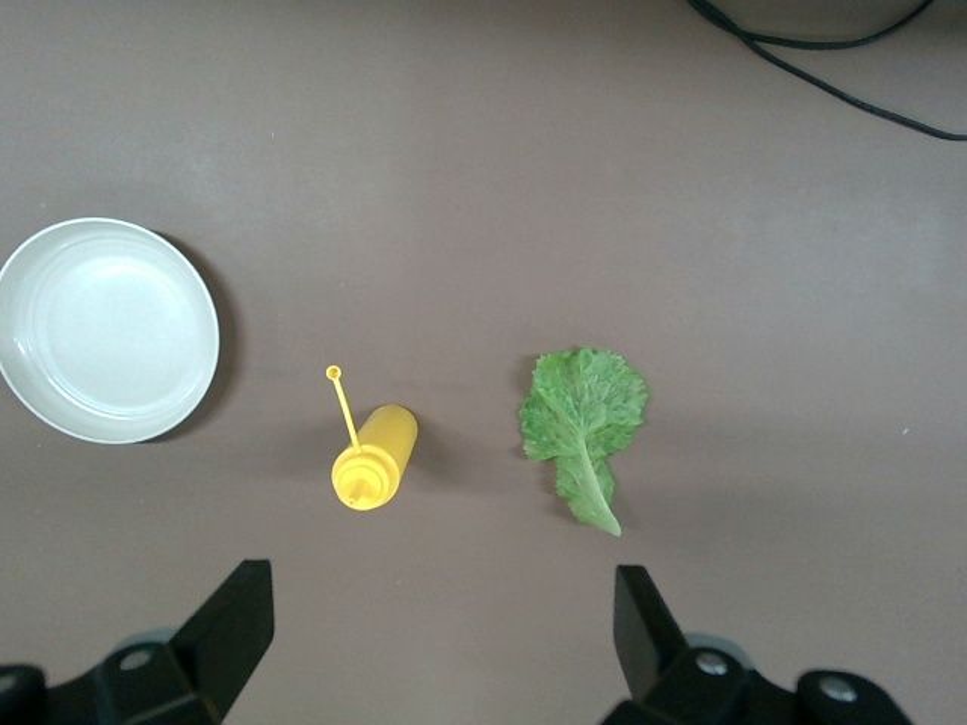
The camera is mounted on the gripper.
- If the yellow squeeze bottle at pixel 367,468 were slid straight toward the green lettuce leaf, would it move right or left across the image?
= right
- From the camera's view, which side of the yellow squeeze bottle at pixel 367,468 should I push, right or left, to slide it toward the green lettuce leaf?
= left
